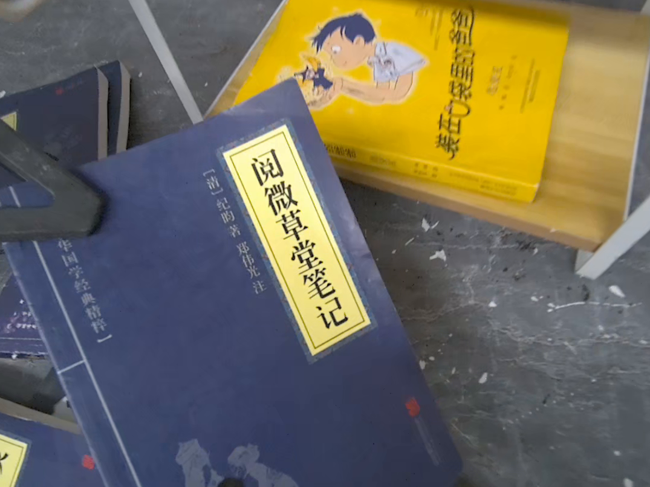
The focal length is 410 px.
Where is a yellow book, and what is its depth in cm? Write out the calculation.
Location: (426, 76)
Edge pixels: (260, 54), (553, 110)
Apparent size = √((553 - 260)² + (110 - 54)²) = 298 px
True size ≈ 20.8 cm
Depth = focal length × true size / apparent size = 410 × 20.8 / 298 = 28.6 cm
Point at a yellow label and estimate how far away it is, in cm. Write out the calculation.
Location: (265, 164)
Edge pixels: (254, 139), (342, 339)
Apparent size = √((342 - 254)² + (339 - 139)²) = 219 px
True size ≈ 9.2 cm
Depth = focal length × true size / apparent size = 410 × 9.2 / 219 = 17.2 cm
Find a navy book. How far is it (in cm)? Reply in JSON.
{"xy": [224, 335], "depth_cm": 16.7}
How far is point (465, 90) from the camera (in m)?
0.271
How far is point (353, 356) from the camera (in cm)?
17.9
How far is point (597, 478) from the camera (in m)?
0.217
